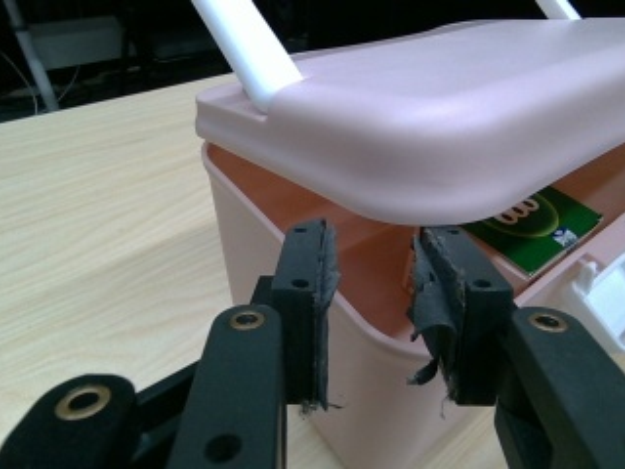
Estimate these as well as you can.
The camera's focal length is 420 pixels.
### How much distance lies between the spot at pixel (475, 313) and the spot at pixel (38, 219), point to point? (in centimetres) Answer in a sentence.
The distance of the spot at pixel (475, 313) from the spot at pixel (38, 219) is about 37.9 centimetres.

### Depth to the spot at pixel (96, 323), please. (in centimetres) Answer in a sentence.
The range from the camera to the spot at pixel (96, 323) is 28.1 centimetres.

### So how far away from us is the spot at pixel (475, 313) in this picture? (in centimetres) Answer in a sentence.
The spot at pixel (475, 313) has a depth from the camera of 7.3 centimetres.

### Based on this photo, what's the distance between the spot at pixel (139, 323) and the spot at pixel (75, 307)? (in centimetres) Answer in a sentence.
The distance separating the spot at pixel (139, 323) and the spot at pixel (75, 307) is roughly 4.7 centimetres.

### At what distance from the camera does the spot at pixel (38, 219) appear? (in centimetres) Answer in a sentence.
Seen from the camera, the spot at pixel (38, 219) lies at a depth of 35.5 centimetres.

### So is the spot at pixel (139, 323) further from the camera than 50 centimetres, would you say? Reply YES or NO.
NO

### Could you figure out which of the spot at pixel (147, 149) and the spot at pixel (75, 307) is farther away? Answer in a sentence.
Of the two, the spot at pixel (147, 149) and the spot at pixel (75, 307), the farther is the spot at pixel (147, 149).

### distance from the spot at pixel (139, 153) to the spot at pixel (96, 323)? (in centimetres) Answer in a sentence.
The 3D distance between the spot at pixel (139, 153) and the spot at pixel (96, 323) comes to 20.9 centimetres.

